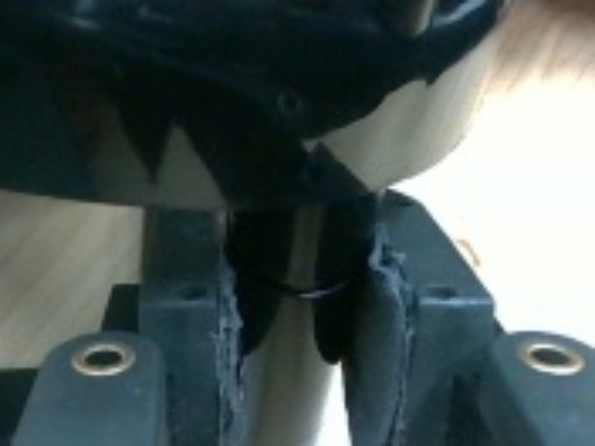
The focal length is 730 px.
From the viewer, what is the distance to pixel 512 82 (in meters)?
0.251

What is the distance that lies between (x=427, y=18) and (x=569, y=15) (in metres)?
0.241

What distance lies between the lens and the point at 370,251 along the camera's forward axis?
0.094m

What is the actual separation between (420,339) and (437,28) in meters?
0.033

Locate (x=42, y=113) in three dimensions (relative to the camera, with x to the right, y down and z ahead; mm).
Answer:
(-22, -10, 63)

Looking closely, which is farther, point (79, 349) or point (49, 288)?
point (49, 288)

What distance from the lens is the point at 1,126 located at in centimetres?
6.4

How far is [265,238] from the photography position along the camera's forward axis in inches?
3.47

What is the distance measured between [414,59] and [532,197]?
154 mm

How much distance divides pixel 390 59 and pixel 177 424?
46 mm

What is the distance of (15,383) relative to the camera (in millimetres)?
151

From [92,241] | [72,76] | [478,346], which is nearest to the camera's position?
[72,76]

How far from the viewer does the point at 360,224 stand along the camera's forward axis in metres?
0.090

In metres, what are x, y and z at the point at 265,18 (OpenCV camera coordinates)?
(-0.003, -0.017, 0.063)

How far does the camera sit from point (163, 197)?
0.069 metres

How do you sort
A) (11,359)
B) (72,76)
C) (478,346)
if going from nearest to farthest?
(72,76) → (478,346) → (11,359)

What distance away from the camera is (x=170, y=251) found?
90mm

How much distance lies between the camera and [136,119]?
2.54 inches

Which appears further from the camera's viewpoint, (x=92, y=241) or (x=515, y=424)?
(x=92, y=241)

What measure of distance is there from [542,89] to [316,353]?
18.1 cm

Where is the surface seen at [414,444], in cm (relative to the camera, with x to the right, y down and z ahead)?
(1.3, 2.6, 8.6)

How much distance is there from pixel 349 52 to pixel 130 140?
2.1 centimetres
